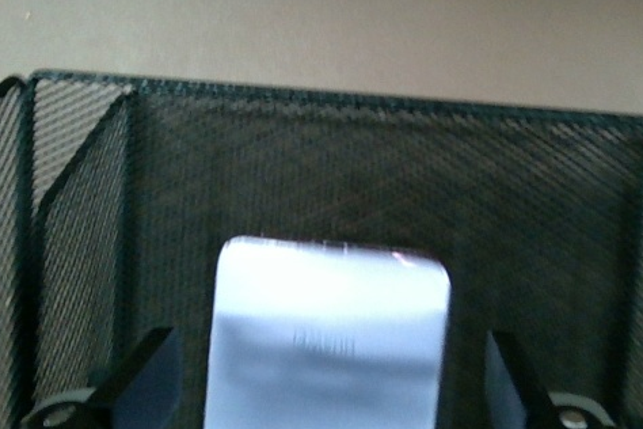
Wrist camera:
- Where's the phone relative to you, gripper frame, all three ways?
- 3 mm to the left / 3 mm up / 2 mm back
